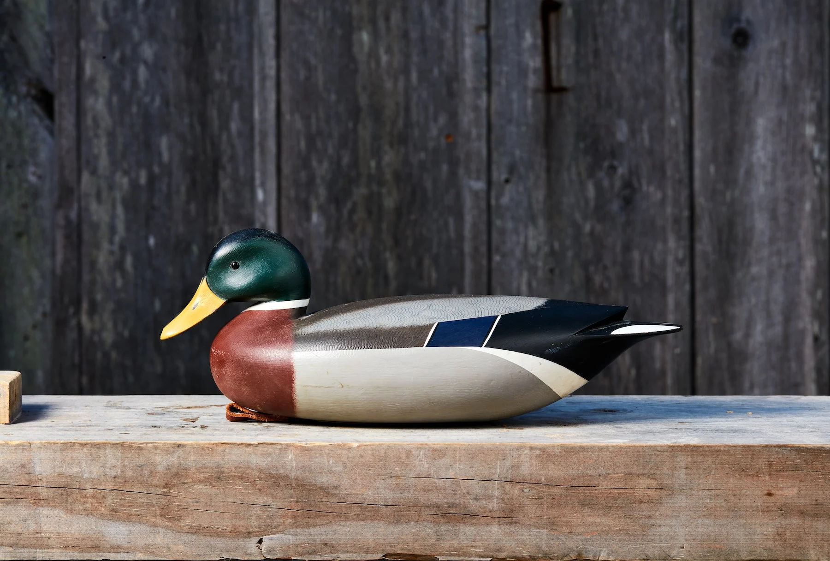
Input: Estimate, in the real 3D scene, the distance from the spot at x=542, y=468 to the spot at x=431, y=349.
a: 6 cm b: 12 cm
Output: b
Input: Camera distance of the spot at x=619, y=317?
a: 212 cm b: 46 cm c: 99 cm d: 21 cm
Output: c
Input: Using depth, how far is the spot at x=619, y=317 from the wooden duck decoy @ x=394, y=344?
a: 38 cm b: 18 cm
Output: b
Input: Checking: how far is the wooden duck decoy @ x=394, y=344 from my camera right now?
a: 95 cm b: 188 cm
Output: a
